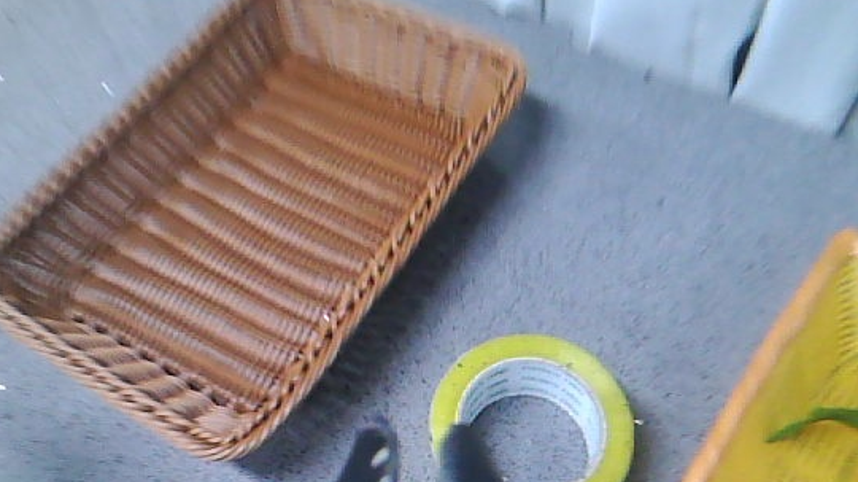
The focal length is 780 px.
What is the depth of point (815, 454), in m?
0.432
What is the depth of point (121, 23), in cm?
70.8
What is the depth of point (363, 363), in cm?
50.3
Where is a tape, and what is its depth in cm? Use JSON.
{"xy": [548, 368], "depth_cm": 45.1}
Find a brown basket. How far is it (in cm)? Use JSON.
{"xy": [196, 263], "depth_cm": 54.6}
